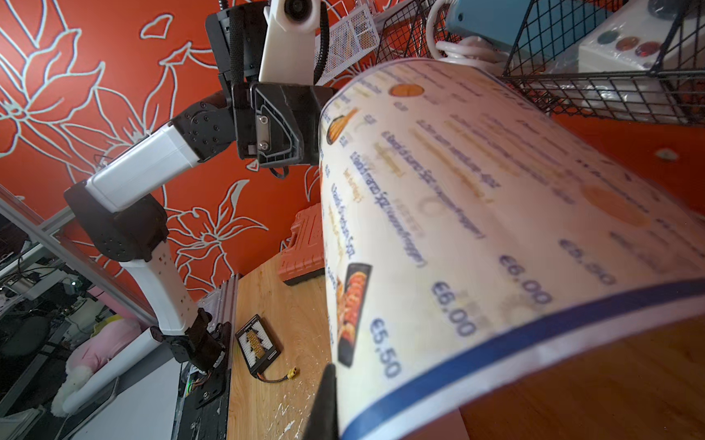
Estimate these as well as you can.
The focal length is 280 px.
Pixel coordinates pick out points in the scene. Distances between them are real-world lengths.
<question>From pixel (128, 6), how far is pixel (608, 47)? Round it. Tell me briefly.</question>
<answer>Estimated: 34 inches.</answer>
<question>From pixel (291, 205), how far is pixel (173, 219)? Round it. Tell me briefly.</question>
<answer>Estimated: 14 inches.</answer>
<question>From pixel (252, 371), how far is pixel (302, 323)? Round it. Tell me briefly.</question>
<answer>Estimated: 5 inches.</answer>
